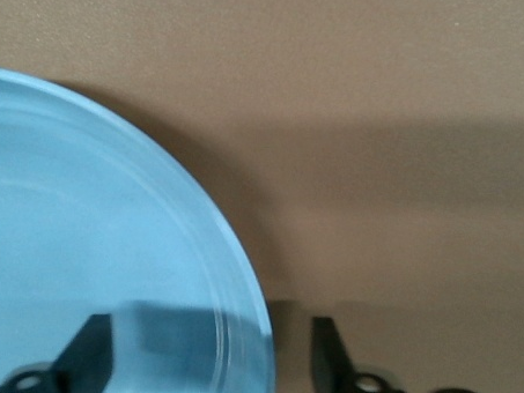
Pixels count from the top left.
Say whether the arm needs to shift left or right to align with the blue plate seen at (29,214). Looks like left.
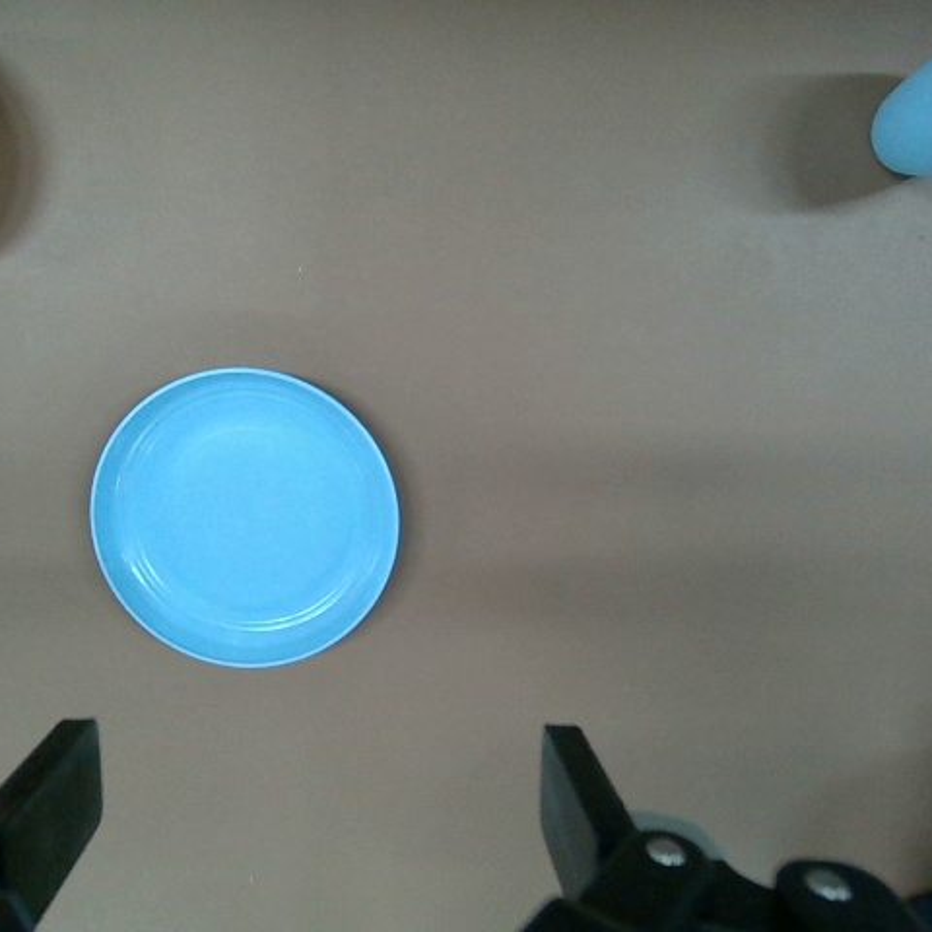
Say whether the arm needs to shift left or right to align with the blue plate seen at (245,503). Looks like left.
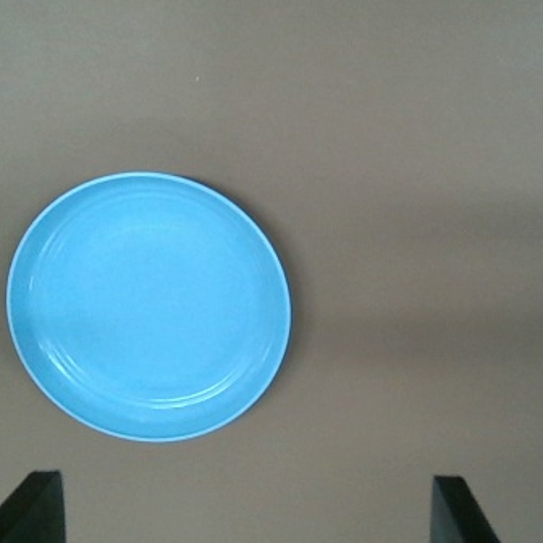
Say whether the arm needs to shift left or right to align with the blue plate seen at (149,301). Looks like left.
